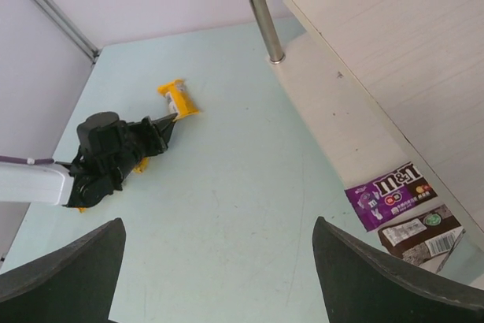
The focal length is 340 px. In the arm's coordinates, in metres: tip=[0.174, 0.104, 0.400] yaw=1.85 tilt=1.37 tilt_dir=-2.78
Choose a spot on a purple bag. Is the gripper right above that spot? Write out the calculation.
Purple bag: pixel (390, 194)
Where the gripper would land: (330, 317)
Offset right in the image: about 0.105 m
Offset up in the image: about 0.136 m
Image right, in the arm's axes = (cos(yaw), sin(yaw)) = (cos(1.85), sin(1.85)) = (-0.276, 0.961)
Image up, in the arm's axes = (-sin(yaw), cos(yaw)) = (-0.961, -0.276)
Move = offset right * image right + offset up * image up = 0.105 * (-0.276, 0.961) + 0.136 * (-0.961, -0.276) = (-0.160, 0.063) m
New position = tip + move = (0.174, 0.104) + (-0.160, 0.063) = (0.014, 0.167) m
Length of the move = sqrt((-0.160)^2 + 0.063^2) = 0.172 m
Lined up (within 0.02 m)? 0.172 >= 0.02, so no
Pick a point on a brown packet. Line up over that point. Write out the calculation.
Brown packet: pixel (425, 236)
Where the gripper would land: (330, 317)
Offset right in the image: about 0.129 m
Offset up in the image: about 0.075 m
Image right, in the arm's axes = (cos(yaw), sin(yaw)) = (cos(1.85), sin(1.85)) = (-0.276, 0.961)
Image up, in the arm's axes = (-sin(yaw), cos(yaw)) = (-0.961, -0.276)
Move = offset right * image right + offset up * image up = 0.129 * (-0.276, 0.961) + 0.075 * (-0.961, -0.276) = (-0.108, 0.103) m
New position = tip + move = (0.174, 0.104) + (-0.108, 0.103) = (0.066, 0.207) m
Length of the move = sqrt((-0.108)^2 + 0.103^2) = 0.149 m
Lined up before the move (within 0.02 m)? 0.149 >= 0.02, so no
